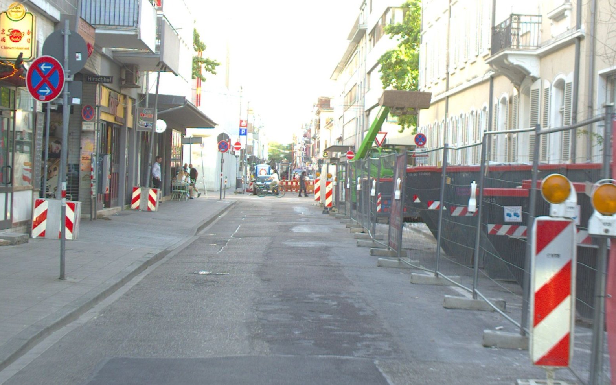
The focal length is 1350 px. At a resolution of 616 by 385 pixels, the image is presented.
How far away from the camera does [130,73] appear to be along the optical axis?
39398 mm

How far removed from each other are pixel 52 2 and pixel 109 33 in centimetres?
501

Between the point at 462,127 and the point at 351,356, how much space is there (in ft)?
142

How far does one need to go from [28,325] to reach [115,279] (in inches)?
232

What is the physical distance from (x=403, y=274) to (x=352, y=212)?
1068 inches

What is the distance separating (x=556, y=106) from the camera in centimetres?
3478

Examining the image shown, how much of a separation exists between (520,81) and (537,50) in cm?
100

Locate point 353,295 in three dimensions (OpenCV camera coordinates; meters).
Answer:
(0.61, 1.39, 18.26)

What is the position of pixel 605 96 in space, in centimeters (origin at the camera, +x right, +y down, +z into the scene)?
(667, -214, 3031)

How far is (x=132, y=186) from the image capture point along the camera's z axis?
4192cm

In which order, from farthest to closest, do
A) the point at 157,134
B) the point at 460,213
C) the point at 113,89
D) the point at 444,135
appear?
the point at 444,135
the point at 157,134
the point at 113,89
the point at 460,213

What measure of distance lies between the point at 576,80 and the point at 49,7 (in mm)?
13497

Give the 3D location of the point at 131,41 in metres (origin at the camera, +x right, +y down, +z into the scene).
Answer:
(-4.09, -3.49, 31.19)

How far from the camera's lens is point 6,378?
34.4 ft

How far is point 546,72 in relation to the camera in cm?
3575

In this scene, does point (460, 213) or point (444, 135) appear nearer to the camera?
point (460, 213)

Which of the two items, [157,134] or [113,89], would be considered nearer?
[113,89]

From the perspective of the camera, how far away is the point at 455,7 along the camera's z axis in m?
57.8

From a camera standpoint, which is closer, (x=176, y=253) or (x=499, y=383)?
(x=499, y=383)

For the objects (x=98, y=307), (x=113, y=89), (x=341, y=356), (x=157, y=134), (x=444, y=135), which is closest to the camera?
(x=341, y=356)

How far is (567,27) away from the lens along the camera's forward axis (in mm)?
33994

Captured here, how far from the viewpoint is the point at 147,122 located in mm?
44468

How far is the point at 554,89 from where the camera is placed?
3513 cm
